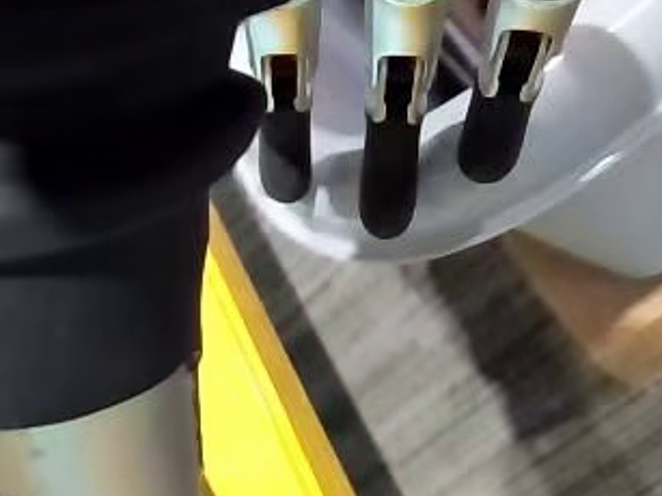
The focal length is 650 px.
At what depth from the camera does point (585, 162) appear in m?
0.168

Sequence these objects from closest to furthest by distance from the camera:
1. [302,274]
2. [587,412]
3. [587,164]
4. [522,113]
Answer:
[522,113], [587,164], [587,412], [302,274]

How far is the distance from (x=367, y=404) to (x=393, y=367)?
0.153 ft

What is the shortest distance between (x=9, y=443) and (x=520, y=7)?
0.331ft

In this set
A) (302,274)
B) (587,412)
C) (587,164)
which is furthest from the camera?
(302,274)

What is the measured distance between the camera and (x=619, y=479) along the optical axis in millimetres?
539

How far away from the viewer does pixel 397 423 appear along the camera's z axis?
2.122ft

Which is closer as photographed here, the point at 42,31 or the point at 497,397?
the point at 42,31

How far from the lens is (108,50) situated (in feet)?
0.151

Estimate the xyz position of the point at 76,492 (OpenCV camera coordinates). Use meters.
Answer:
(-0.025, 0.024, 0.064)

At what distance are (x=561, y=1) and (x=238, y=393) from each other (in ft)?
1.397

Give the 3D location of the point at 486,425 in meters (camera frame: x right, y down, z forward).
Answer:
(0.143, 0.165, 0.604)

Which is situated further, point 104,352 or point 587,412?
point 587,412

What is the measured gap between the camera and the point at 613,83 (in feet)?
0.529

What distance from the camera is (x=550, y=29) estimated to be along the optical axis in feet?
0.391

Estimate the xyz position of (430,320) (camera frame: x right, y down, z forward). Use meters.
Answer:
(0.099, 0.073, 0.660)

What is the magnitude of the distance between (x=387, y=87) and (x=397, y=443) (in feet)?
1.832

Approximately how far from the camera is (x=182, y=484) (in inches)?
2.82

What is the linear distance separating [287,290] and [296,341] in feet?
0.208

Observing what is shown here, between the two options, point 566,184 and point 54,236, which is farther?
point 566,184

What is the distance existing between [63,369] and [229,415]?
45.0 centimetres

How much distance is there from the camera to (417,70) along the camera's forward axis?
13.0 cm

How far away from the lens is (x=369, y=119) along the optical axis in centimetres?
14.2
